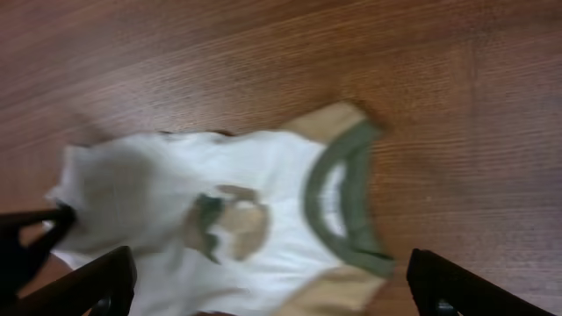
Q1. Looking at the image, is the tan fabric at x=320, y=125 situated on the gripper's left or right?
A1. Right

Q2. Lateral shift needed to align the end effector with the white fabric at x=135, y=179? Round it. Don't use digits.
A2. Left six inches

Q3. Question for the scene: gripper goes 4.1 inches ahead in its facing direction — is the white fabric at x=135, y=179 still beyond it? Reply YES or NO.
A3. YES

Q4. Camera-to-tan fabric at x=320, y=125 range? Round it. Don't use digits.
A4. Nine inches

